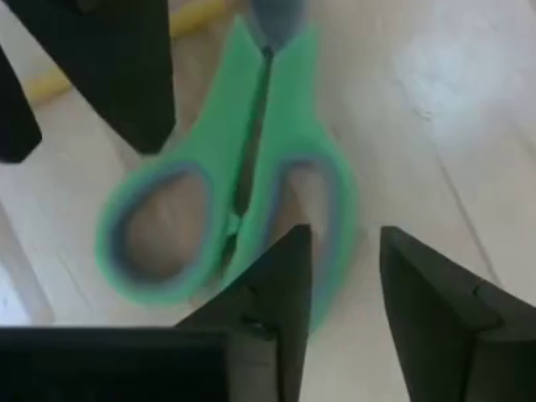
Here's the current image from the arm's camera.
- How much should the claw move across and up or down to aim at the green-handled scissors? Measure in cm. Tell me briefly.
- Adjust 2.2 centimeters left and 4.0 centimeters up.
- How far past the fingertips, in the pointing direction, is the green-handled scissors? Measure in cm. Tell me briefly.
- The green-handled scissors is 3.6 centimeters ahead.
